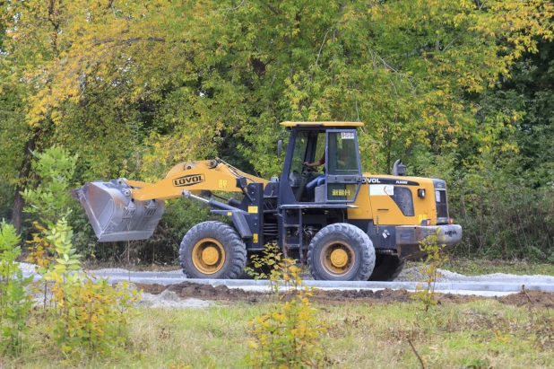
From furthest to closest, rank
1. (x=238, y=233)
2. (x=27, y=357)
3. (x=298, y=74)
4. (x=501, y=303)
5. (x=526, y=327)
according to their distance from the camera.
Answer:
(x=298, y=74), (x=238, y=233), (x=501, y=303), (x=526, y=327), (x=27, y=357)

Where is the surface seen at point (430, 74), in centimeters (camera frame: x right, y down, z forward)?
(417, -297, 4406)

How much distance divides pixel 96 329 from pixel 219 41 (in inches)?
1063

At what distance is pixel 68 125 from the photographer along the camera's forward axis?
49.6 metres

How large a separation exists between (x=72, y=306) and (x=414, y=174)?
32469mm

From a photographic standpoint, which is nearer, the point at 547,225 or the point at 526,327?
the point at 526,327

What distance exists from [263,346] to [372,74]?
2758 centimetres

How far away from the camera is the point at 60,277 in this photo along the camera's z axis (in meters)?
14.0

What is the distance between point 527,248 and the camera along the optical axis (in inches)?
1594

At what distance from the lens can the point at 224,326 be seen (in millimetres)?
17750

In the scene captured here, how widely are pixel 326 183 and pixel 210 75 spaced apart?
55.7ft

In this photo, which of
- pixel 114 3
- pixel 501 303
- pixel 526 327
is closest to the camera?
pixel 526 327

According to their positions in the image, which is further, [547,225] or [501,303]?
[547,225]

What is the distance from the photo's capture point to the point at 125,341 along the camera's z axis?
15461 mm

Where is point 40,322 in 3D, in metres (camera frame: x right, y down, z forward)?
(-2.39, 1.40, 16.44)

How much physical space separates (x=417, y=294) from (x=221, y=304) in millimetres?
3484

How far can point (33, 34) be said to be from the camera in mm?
50750

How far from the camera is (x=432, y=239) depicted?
19.2m

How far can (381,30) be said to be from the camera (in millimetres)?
43687

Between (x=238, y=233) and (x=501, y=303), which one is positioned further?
(x=238, y=233)

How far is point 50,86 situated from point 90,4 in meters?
2.96

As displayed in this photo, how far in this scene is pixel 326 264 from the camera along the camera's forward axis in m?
28.2

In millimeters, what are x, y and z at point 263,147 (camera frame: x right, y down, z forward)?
(-356, -941, 41594)
